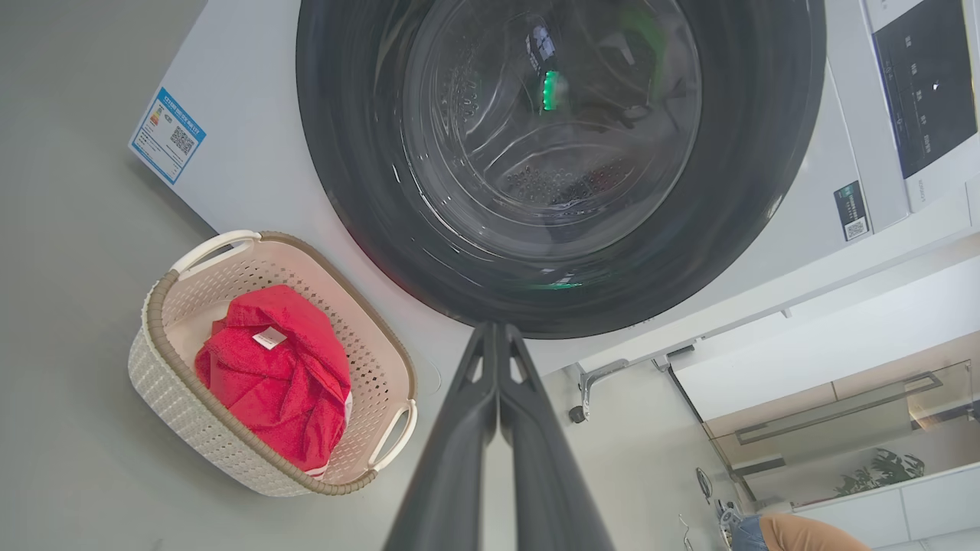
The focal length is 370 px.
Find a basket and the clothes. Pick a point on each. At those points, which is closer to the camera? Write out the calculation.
Basket: pixel (176, 383), depth ≈ 29.9 cm
Clothes: pixel (267, 383), depth ≈ 41.0 cm
Depths: 29.9 < 41.0
Closer: basket
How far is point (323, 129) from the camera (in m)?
0.39
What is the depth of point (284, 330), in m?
0.44
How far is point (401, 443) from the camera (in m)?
0.42
